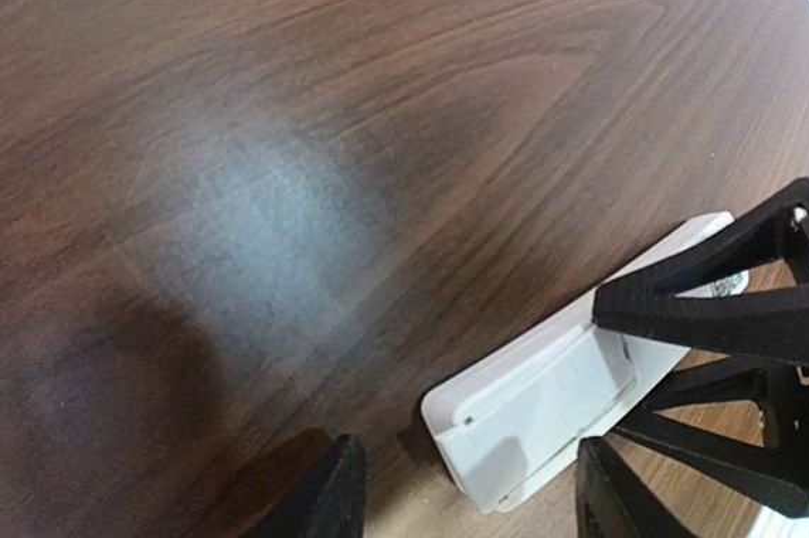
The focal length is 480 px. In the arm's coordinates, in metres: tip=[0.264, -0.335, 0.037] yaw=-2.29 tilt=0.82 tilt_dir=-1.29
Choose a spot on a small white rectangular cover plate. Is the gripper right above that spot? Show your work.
Small white rectangular cover plate: at (507, 421)
Where the gripper would land: (448, 449)
Offset right in the picture ≈ 0.016 m
Offset up in the picture ≈ 0.006 m
Picture right, in the arm's axes = (cos(yaw), sin(yaw)) = (cos(-2.29), sin(-2.29)) = (-0.659, -0.752)
Picture up, in the arm's axes = (-sin(yaw), cos(yaw)) = (0.752, -0.659)
Move = offset right * picture right + offset up * picture up = 0.016 * (-0.659, -0.752) + 0.006 * (0.752, -0.659) = (-0.006, -0.016) m
Target = tip + move = (0.264, -0.335) + (-0.006, -0.016) = (0.258, -0.351) m
Length of the move = sqrt((-0.006)^2 + (-0.016)^2) = 0.017 m
Lined up (within 0.02 m)? 0.017 < 0.02, so yes
